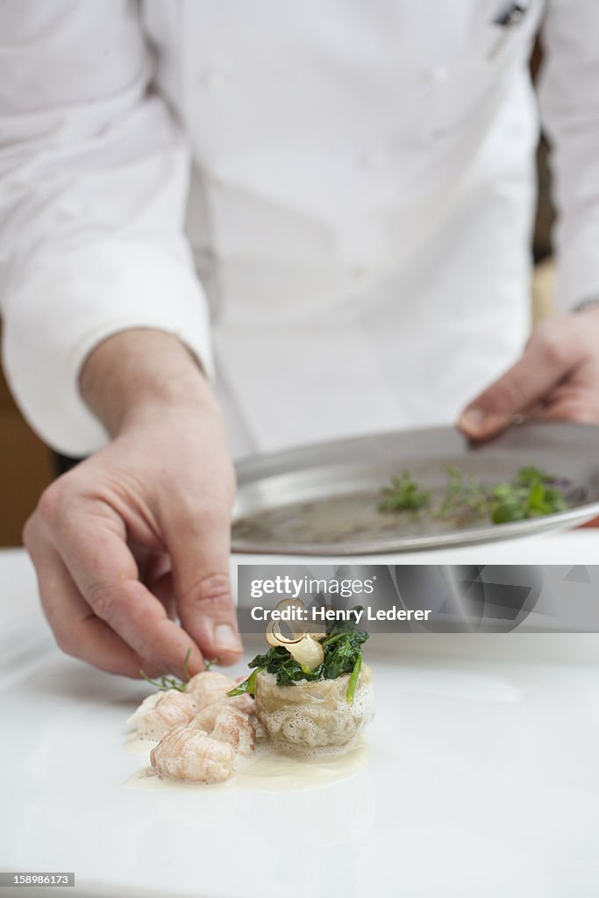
[request] Estimate how far from the lens the shrimp near (192, 757) is. Give it in inches. Answer in JSON.
[reply] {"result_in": 27.3}
[request] Give the depth of the plated dish relative to the camera. Give it in inches. Answer in JSON.
[reply] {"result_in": 28.7}
[request] So which is further, the spot at pixel (176, 430) or the spot at pixel (410, 716)? Answer in JSON.
[reply] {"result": "spot at pixel (176, 430)"}
[request] From the shrimp near (192, 757), how far is the plated dish near (260, 706), in inches? Answer in JSON.
[reply] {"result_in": 2.0}
[request] Find the depth of the spot at pixel (24, 313). Give it in inches. Answer in JSON.
[reply] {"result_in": 42.0}
